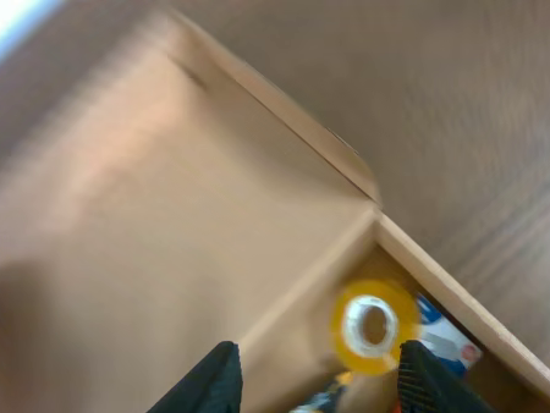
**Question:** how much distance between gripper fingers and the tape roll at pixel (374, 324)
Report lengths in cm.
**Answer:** The fingertips are 15.9 centimeters from the tape roll at pixel (374, 324).

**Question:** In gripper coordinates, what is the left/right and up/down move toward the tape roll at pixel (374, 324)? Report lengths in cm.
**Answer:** To line the gripper up with the tape roll at pixel (374, 324) in its own frame, it should move 3.2 centimeters to the right and 9.5 centimeters down.

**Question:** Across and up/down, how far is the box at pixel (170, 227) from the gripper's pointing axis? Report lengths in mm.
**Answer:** Aligning the claw with the box at pixel (170, 227) in the gripper's frame takes 80 millimeters to the left and 23 millimeters down.

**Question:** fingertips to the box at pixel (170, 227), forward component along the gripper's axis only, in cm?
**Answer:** About 11.4 centimeters.

